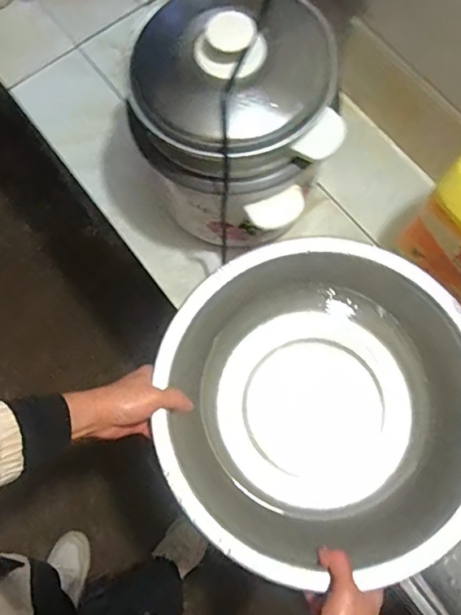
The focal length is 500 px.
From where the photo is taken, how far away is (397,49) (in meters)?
0.72

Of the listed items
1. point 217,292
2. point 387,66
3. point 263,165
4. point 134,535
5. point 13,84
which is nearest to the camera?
point 263,165

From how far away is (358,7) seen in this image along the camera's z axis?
27.37 inches

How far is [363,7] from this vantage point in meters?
0.69

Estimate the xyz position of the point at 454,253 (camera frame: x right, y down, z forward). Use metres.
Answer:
(0.259, -0.062, 0.586)

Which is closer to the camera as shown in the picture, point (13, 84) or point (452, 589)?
point (452, 589)

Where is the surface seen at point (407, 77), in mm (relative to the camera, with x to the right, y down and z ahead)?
(258, -335, 734)

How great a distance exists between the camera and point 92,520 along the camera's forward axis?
1.25m

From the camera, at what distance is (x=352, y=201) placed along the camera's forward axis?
2.634 feet

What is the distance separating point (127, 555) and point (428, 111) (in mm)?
1146

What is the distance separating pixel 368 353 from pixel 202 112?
1.216ft

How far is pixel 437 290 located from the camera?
0.61 m

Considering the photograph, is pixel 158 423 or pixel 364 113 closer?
pixel 158 423

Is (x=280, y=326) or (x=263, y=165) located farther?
(x=280, y=326)

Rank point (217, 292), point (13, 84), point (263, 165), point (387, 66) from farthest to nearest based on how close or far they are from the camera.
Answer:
1. point (13, 84)
2. point (387, 66)
3. point (217, 292)
4. point (263, 165)

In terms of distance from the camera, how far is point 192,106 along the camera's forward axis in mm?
504

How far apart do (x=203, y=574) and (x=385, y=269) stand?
0.89 m

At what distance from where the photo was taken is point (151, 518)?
1246 millimetres

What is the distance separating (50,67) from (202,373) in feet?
1.93

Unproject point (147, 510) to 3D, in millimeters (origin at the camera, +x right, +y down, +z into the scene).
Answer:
(-208, 509, 1255)

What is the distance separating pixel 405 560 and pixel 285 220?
391 millimetres

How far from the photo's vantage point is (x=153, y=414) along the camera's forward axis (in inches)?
22.50

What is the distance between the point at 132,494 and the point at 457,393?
927 millimetres
